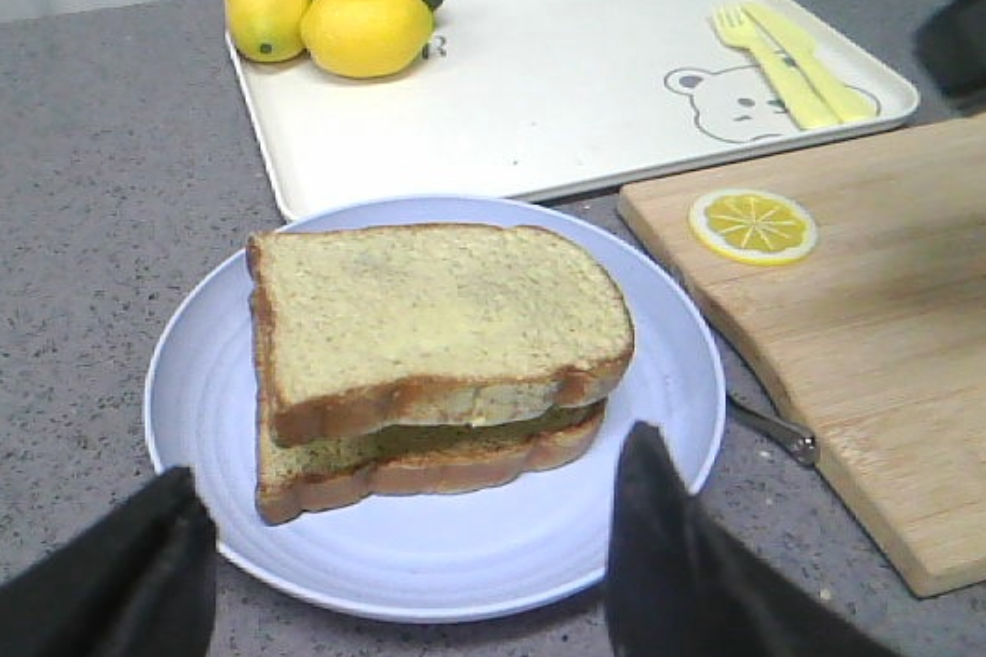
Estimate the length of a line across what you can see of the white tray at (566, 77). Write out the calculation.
Real span ≈ 37.8 cm
Opposite edges: (257, 134), (831, 29)
Span in the image = √((831 − 257)² + (134 − 29)²) = 584 px
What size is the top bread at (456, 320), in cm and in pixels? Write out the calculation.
Real span ≈ 14.3 cm
Opposite edges: (255, 341), (623, 304)
Span in the image = √((623 − 255)² + (341 − 304)²) = 370 px
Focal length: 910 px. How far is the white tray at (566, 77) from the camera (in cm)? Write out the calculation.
Depth = focal length × real span / span in the image = 910 × 37.8 / 584 = 58.9 cm
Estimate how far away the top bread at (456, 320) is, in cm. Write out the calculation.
Depth = focal length × real span / span in the image = 910 × 14.3 / 370 = 35.2 cm
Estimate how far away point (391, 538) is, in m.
0.334
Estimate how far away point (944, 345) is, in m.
0.379
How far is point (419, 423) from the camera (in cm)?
31.7
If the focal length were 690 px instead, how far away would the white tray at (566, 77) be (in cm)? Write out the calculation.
Depth = focal length × real span / span in the image = 690 × 37.8 / 584 = 44.7 cm
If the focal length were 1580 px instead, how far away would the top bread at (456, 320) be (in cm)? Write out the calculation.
Depth = focal length × real span / span in the image = 1580 × 14.3 / 370 = 61.1 cm
